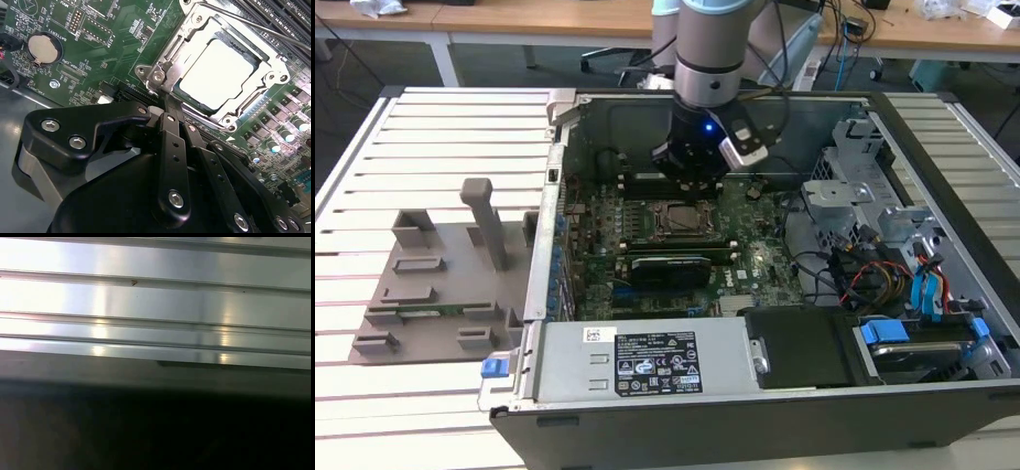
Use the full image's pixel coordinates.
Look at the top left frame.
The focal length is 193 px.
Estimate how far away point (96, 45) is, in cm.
13.9
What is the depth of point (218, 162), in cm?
9.6
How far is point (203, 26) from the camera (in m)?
0.12
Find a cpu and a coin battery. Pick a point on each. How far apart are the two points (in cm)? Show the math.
Cpu: at (218, 73), depth ≈ 14.0 cm
Coin battery: at (43, 48), depth ≈ 13.4 cm
Gap across the image ≈ 12.7 cm
Depth gap = 14.0 − 13.4 = 0.6 cm
Total distance = √(gap across the image² + depth gap²) = √(12.7² + 0.6²) = 12.7 cm
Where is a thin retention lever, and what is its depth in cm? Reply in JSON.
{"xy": [272, 32], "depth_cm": 12.9}
